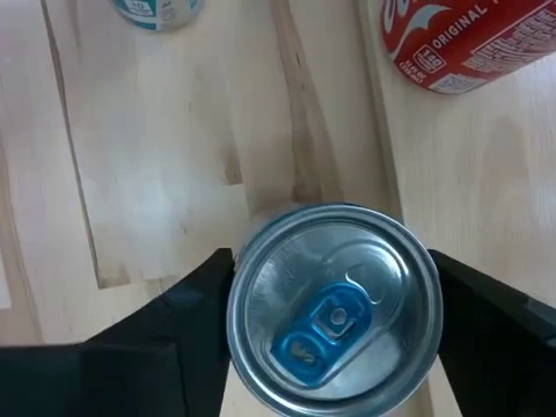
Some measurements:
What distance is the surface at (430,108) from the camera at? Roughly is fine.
18 cm
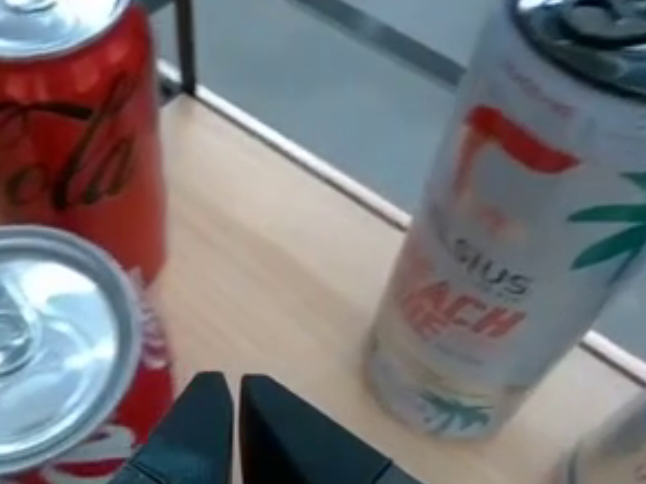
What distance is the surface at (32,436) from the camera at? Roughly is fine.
12 cm
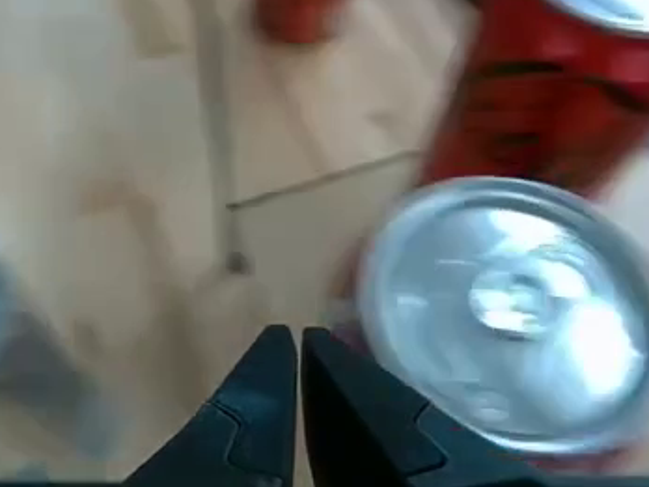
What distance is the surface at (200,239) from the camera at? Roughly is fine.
31 cm
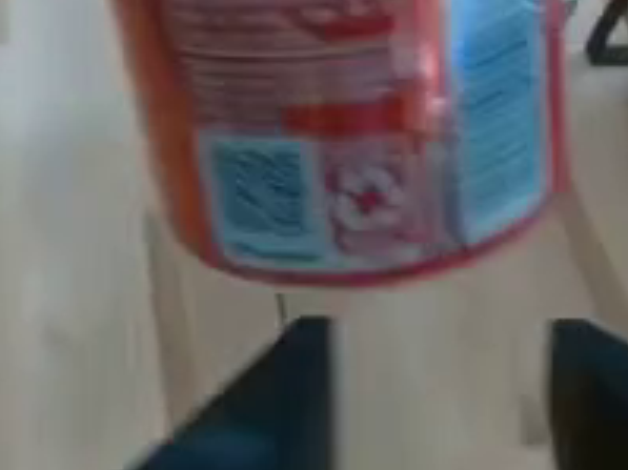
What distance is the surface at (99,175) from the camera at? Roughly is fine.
39 cm
